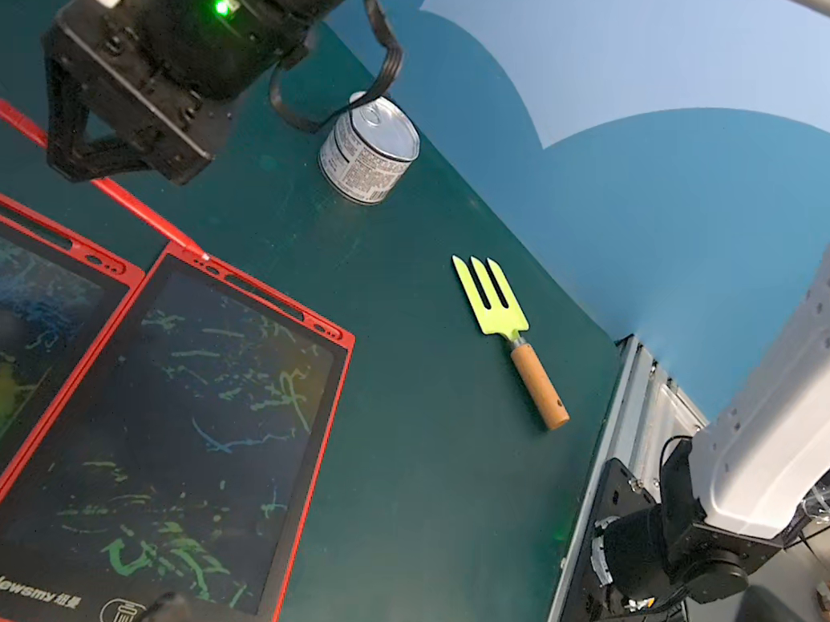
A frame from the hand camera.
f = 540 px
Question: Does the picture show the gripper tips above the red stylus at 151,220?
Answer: no

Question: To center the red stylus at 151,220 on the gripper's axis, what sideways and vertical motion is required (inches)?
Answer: left 8.1 inches and down 1.2 inches

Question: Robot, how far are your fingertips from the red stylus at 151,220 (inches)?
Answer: 13.5 inches

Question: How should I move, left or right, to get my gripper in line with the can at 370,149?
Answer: left

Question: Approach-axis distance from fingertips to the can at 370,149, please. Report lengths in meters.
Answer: 0.393 meters

